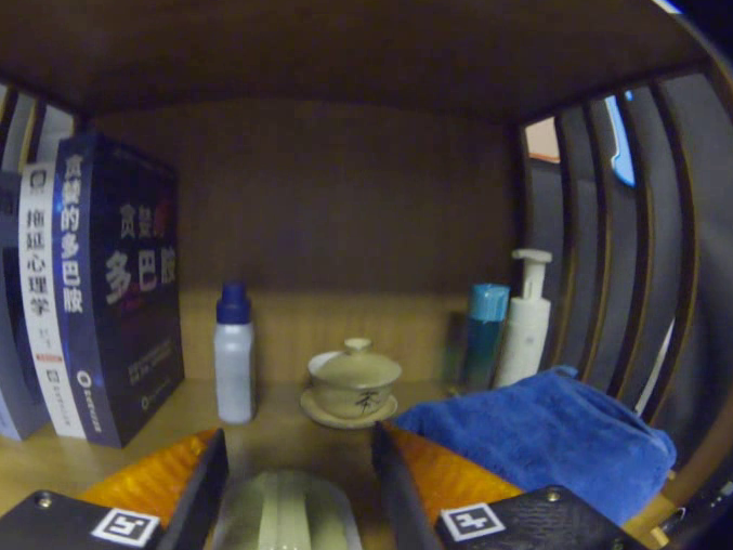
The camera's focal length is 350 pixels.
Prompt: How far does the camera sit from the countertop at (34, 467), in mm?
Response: 131 millimeters

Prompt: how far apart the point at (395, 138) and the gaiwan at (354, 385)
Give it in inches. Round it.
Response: 12 inches

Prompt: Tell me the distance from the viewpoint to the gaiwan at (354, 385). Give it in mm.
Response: 263 millimeters

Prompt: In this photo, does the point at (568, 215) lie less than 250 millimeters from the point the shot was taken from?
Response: No

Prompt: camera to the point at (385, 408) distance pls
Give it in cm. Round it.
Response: 30 centimeters

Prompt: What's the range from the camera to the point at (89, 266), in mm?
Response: 179 millimeters

